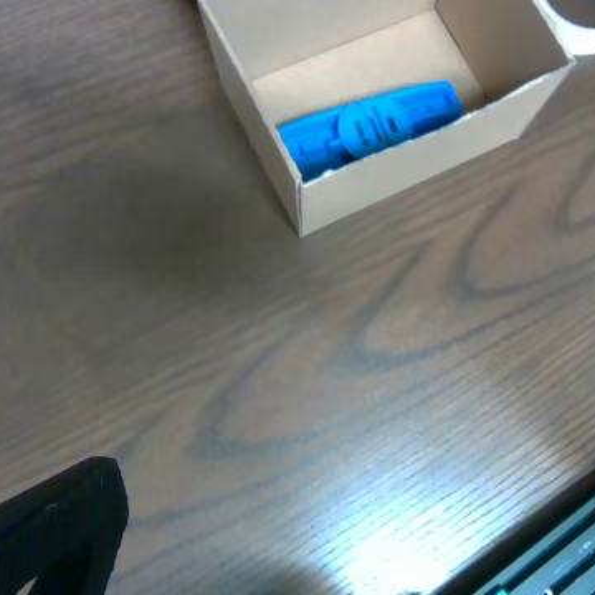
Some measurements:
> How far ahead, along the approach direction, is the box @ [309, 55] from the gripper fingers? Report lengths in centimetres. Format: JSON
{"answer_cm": 38.7}
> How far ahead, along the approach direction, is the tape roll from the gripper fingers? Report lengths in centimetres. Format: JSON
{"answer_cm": 40.6}
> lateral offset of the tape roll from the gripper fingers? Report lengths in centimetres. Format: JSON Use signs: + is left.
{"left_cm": -17.4}
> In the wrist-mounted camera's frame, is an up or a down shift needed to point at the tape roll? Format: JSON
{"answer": "up"}
